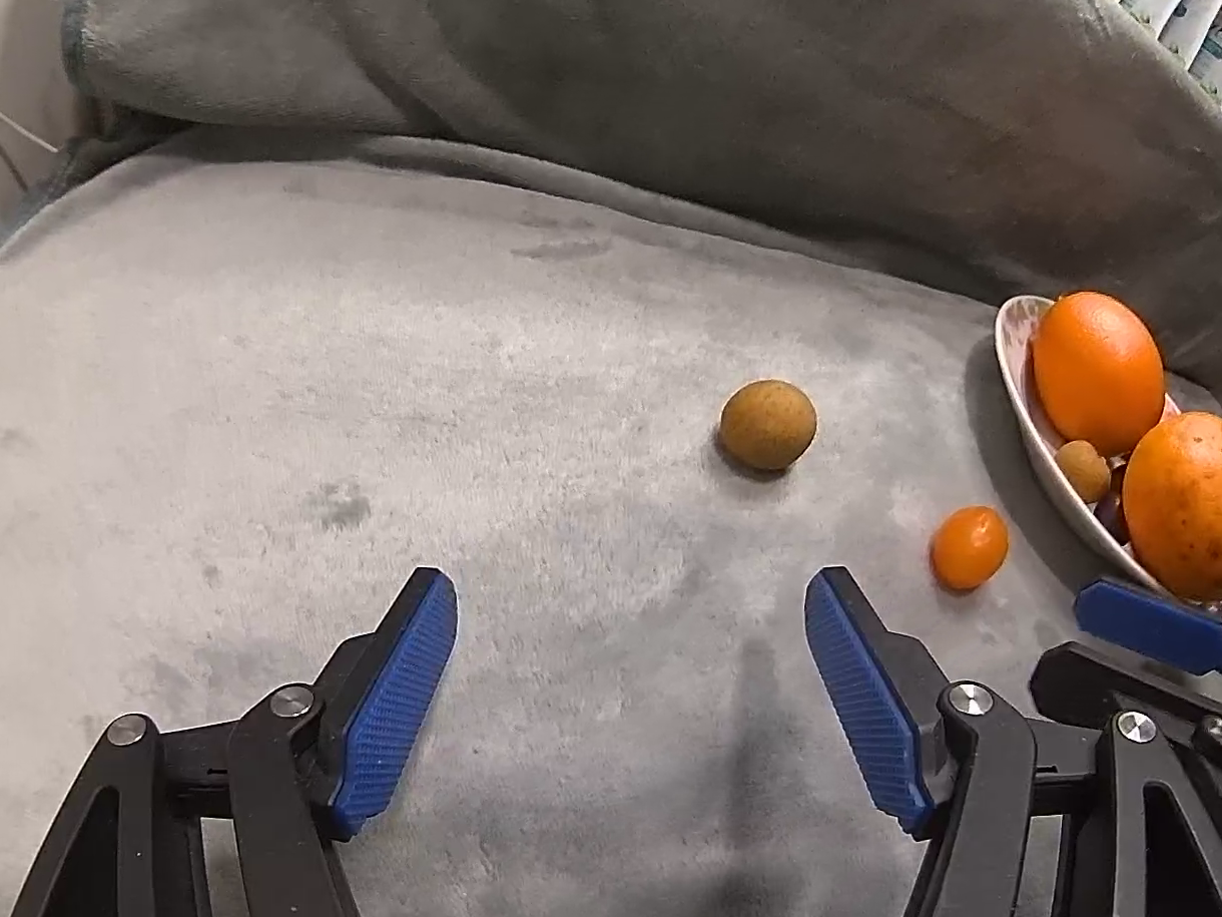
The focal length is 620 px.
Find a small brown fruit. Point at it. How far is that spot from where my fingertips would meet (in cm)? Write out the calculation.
Where the fingertips would meet: at (630, 576), depth ≈ 13.1 cm
Small brown fruit: at (768, 421), depth ≈ 16.8 cm
Forward = object depth - fingertip depth = 16.8 - 13.1 = 3.7 cm
Right of the fingertips ≈ 3.8 cm
Down from the fingertips ≈ -3.3 cm
Total distance = sqrt(forward^2 + right^2 + down^2) = sqrt(3.7^2 + 3.8^2 + (-3.3)^2) = 6.2 cm
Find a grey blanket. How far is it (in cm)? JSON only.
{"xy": [729, 0], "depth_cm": 19.1}
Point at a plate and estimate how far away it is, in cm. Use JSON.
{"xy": [1019, 317], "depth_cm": 25.0}
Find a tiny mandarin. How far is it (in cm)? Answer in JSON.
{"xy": [974, 538], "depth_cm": 16.6}
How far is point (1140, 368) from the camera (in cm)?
19.8
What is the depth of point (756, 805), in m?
0.116
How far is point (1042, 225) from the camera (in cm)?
26.7
